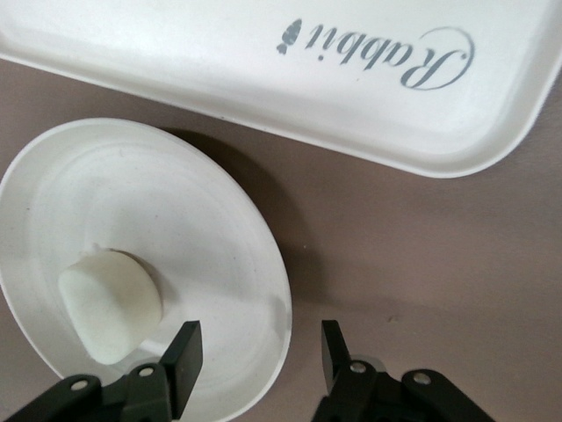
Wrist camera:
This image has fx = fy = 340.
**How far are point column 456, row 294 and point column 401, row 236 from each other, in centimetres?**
4.3 cm or so.

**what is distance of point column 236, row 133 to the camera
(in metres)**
I'd estimate 0.186 m.

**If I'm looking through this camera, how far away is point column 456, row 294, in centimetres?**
The camera is 18.0 cm from point column 456, row 294.

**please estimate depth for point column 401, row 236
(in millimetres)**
Roughly 179 mm from the viewpoint.

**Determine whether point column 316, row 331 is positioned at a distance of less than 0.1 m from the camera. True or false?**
false

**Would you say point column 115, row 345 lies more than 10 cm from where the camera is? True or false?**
true

